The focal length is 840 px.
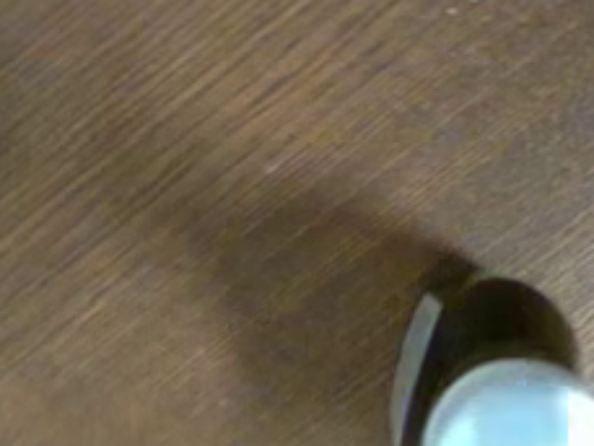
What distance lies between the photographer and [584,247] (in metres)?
0.231

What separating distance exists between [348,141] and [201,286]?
5.9 centimetres

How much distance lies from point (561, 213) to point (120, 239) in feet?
0.409

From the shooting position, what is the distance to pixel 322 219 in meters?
0.238

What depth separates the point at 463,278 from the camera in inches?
9.22

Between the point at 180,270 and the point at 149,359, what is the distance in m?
0.027

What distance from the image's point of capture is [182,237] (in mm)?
242

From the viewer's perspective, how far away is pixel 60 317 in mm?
245

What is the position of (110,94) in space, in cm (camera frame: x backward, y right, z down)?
(-24.4, -5.3, -3.6)

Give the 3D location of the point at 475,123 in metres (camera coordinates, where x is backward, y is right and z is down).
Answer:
(-0.234, 0.050, -0.027)

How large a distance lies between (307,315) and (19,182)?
9.2 centimetres

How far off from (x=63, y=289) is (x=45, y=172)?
0.034 m

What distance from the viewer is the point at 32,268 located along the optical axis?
24.6 cm

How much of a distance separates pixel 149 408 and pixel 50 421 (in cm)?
3.0

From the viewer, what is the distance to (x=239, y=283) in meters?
0.240

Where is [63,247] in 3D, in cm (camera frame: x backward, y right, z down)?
(-24.5, -6.8, 0.7)

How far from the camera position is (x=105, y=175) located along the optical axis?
0.244m

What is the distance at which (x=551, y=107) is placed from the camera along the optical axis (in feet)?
0.762
